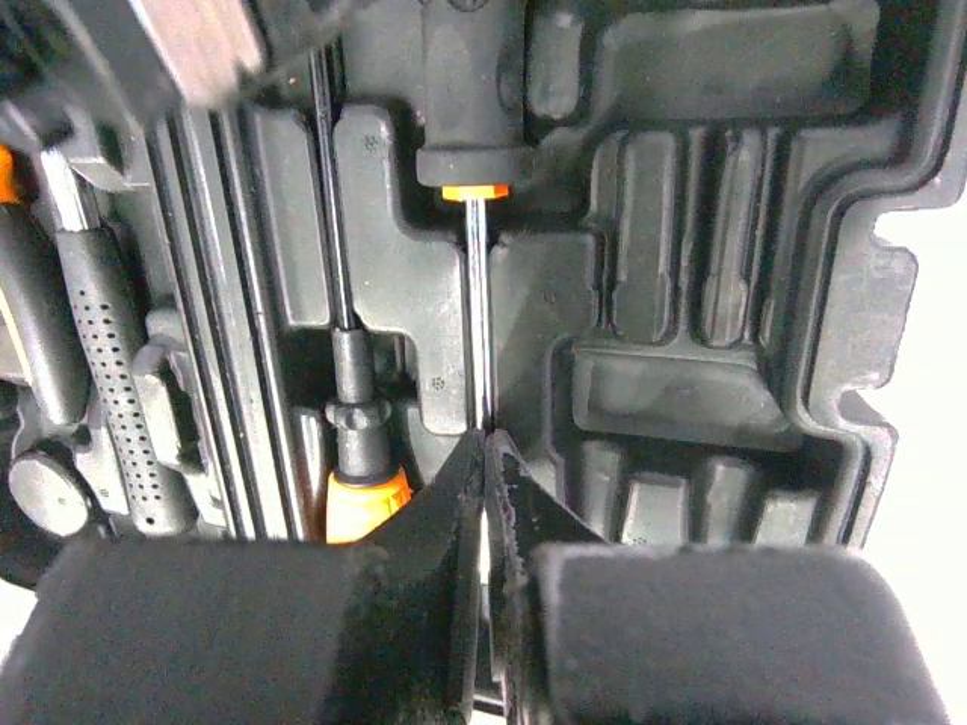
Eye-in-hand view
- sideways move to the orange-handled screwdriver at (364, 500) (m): left by 0.033
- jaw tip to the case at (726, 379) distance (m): 0.059
